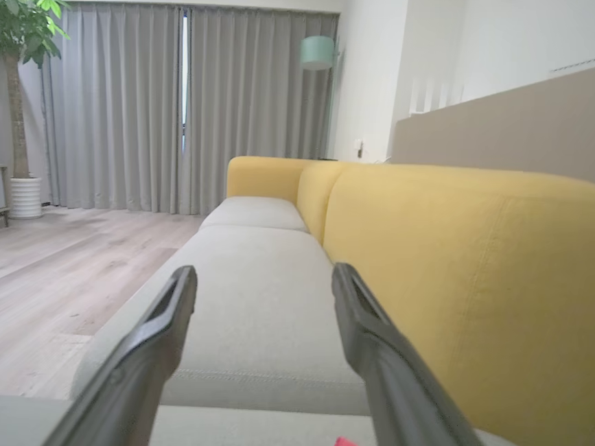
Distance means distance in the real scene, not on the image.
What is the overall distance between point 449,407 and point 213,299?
2.272ft

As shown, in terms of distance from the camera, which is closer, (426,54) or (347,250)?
(347,250)

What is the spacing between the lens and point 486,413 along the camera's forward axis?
51.1 cm

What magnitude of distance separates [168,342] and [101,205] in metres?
4.06

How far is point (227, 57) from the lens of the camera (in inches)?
134.87

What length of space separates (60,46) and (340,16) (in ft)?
9.03

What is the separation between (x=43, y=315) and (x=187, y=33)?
10.148 feet

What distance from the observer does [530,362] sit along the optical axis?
49.8cm

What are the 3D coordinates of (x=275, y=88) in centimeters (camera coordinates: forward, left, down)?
(351.7, 23.2, -135.3)

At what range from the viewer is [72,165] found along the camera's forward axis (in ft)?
11.23

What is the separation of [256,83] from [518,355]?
3.47 metres

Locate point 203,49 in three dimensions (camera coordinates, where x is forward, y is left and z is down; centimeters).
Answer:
(339.2, 93.9, -172.9)

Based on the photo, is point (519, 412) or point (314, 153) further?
point (314, 153)

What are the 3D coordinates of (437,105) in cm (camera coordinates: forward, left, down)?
(167.7, -64.1, -54.1)

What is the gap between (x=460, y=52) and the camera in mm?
1708

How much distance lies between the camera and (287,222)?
5.758ft

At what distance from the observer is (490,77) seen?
4.816ft

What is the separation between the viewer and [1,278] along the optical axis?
1.51 meters

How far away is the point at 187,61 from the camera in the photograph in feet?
11.16

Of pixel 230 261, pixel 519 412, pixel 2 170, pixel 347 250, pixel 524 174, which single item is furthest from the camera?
pixel 2 170

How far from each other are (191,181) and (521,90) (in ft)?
10.43

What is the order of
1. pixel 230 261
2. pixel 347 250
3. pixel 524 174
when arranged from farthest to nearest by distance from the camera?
pixel 347 250 > pixel 230 261 > pixel 524 174

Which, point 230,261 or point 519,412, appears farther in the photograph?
point 230,261
